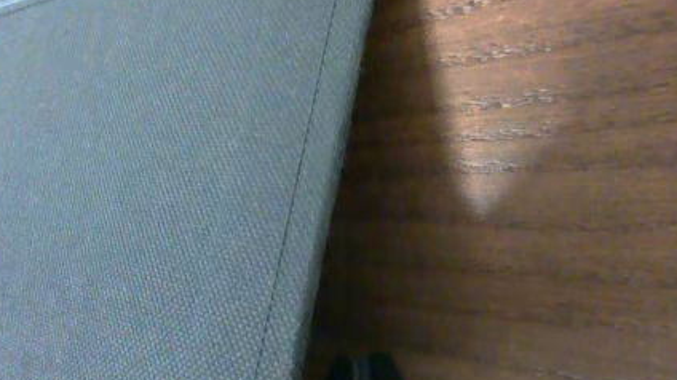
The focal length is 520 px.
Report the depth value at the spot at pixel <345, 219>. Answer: Roughly 95mm
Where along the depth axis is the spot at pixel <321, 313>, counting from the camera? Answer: Roughly 103mm
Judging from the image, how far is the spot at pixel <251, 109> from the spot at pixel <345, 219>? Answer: Roughly 26mm
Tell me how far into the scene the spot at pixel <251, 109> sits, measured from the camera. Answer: Roughly 87mm
